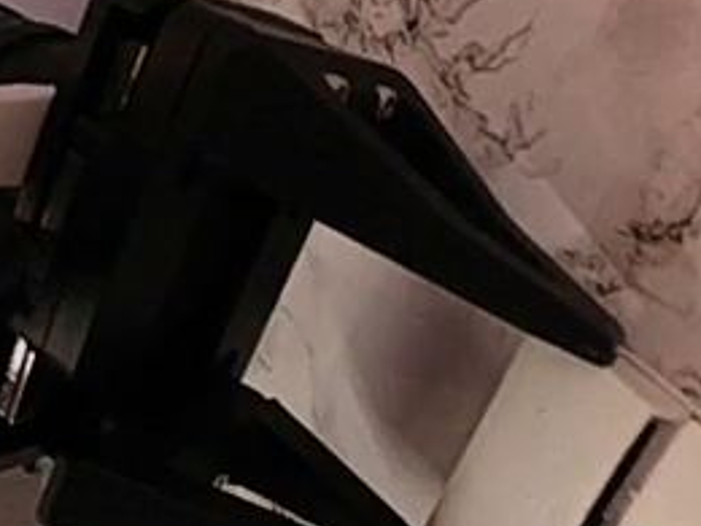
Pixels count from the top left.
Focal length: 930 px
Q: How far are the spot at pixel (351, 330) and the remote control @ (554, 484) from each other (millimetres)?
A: 116 mm
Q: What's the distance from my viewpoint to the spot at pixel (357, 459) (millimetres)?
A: 238 mm
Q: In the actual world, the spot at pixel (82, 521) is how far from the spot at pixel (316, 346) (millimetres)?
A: 117 mm
